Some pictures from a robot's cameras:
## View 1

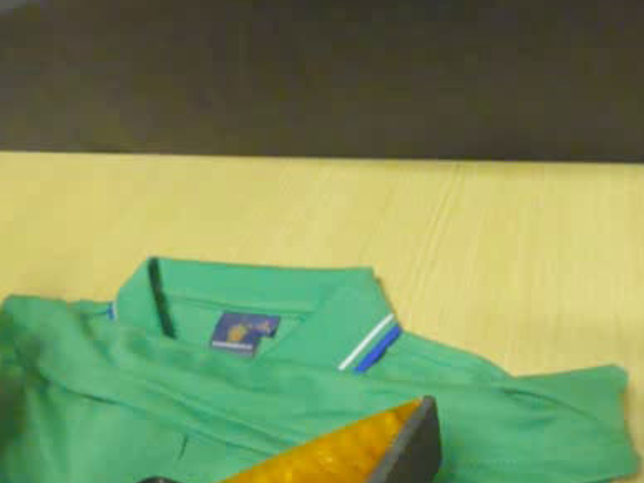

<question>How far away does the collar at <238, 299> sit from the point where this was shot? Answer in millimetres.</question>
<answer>282</answer>
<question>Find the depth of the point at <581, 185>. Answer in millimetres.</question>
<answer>280</answer>
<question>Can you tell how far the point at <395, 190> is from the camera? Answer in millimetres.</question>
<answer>325</answer>
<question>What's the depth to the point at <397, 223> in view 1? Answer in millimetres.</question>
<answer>302</answer>
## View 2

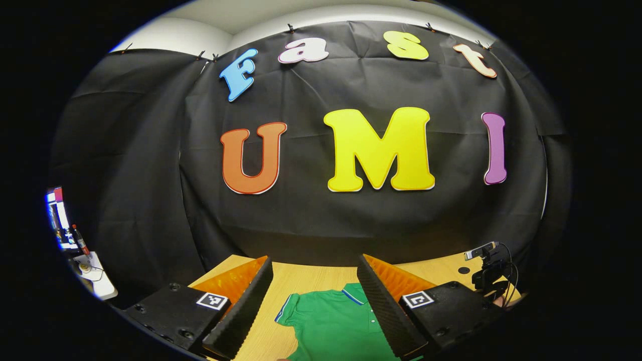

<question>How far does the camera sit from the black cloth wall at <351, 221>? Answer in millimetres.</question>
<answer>483</answer>
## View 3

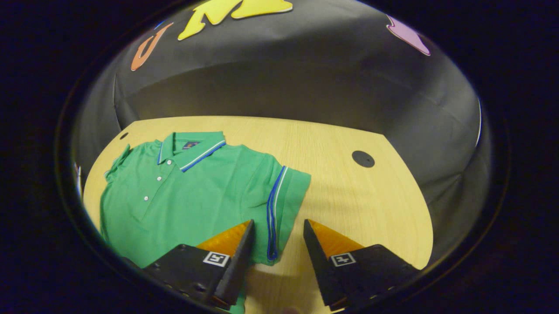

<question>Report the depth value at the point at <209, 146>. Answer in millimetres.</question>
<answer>240</answer>
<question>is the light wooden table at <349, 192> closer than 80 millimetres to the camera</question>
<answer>no</answer>
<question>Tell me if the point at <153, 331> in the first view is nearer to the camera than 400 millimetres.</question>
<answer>yes</answer>
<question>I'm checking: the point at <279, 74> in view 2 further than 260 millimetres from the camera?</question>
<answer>yes</answer>
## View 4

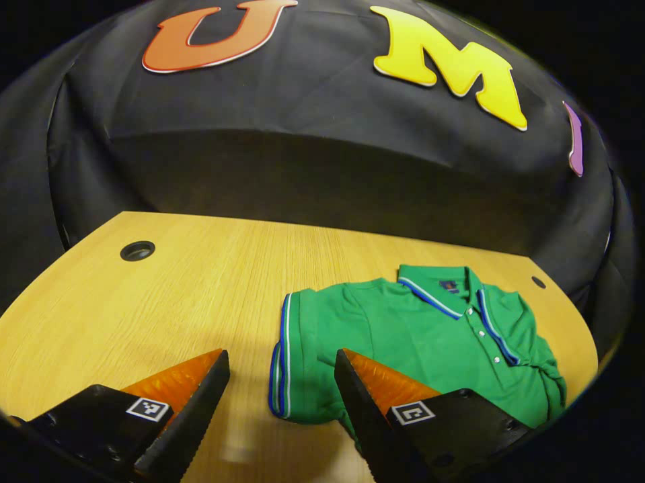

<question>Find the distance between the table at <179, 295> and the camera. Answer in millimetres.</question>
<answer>177</answer>
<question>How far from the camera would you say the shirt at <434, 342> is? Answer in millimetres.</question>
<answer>181</answer>
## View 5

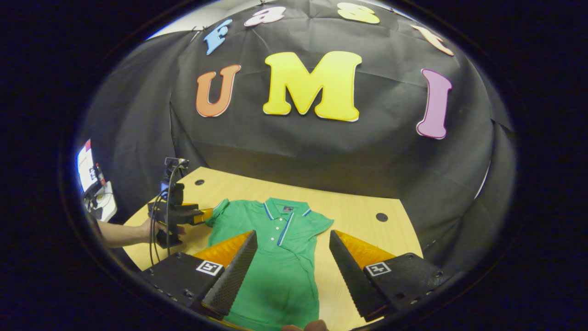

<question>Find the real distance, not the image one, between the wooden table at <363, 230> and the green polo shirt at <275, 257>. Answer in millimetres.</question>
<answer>304</answer>
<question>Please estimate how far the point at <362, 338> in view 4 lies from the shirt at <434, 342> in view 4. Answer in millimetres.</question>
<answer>85</answer>
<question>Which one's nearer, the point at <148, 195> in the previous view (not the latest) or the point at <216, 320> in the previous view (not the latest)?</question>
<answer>point at <216, 320> in the previous view (not the latest)</answer>
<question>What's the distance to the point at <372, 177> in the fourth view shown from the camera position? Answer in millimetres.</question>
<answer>320</answer>
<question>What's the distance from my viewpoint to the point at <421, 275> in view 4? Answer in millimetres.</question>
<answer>271</answer>
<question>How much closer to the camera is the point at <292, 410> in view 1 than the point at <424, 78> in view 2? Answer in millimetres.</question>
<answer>159</answer>
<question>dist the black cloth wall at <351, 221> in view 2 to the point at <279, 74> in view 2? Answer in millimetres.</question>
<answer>696</answer>
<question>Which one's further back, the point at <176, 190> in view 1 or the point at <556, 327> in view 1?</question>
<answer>point at <176, 190> in view 1</answer>
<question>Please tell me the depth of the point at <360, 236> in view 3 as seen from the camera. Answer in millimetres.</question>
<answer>133</answer>
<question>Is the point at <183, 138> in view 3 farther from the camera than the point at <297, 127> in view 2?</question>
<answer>no</answer>
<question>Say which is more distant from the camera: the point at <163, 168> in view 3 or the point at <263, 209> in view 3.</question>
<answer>point at <163, 168> in view 3</answer>
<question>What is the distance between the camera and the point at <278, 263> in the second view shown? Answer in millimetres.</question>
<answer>538</answer>
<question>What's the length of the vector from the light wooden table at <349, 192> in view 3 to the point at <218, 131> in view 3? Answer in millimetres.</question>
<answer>306</answer>
